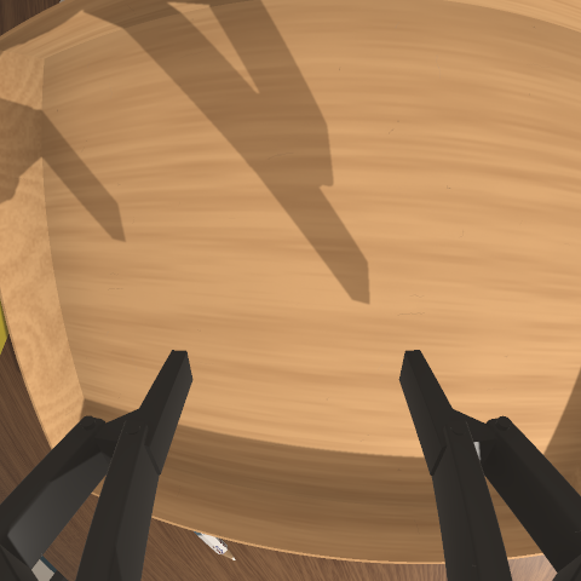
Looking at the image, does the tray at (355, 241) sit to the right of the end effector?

yes

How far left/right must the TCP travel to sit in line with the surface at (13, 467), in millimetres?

Looks like 312 millimetres left.

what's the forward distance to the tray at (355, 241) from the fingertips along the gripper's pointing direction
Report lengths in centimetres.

Still 2.8 centimetres.

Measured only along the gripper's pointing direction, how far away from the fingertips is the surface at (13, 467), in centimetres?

Close to 5.9 centimetres.

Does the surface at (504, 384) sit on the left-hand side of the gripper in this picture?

no

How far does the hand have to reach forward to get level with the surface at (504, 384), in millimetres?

Estimated 6 millimetres.

